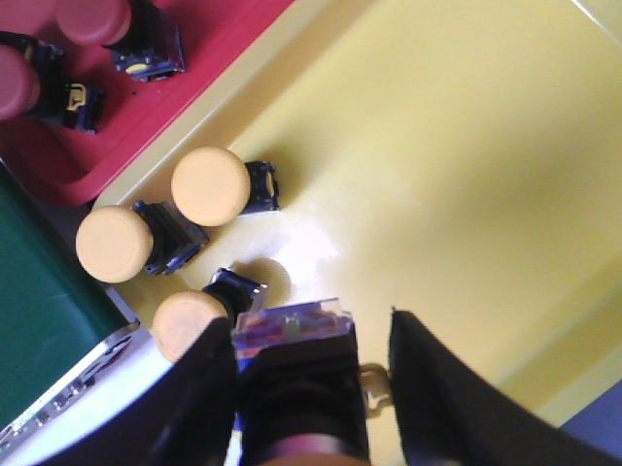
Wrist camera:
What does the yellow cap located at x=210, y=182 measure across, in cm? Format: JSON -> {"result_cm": 3.8}
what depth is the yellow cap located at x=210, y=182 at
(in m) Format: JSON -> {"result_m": 0.227}
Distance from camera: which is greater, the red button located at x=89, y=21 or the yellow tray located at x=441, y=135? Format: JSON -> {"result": "yellow tray"}
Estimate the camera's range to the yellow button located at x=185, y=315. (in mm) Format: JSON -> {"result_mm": 230}
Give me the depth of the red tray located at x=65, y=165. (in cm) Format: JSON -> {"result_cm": 31.5}
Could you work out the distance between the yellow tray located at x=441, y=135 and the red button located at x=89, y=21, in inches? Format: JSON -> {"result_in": 7.8}
